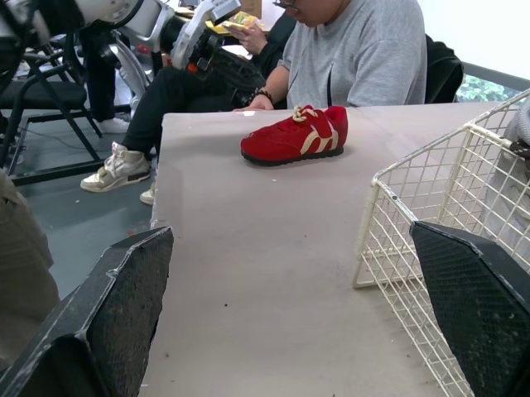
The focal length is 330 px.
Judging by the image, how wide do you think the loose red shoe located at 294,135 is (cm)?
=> The loose red shoe located at 294,135: about 6.6cm.
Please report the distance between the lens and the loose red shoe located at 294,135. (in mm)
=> 433mm from the camera.
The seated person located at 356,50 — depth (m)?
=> About 0.800m.
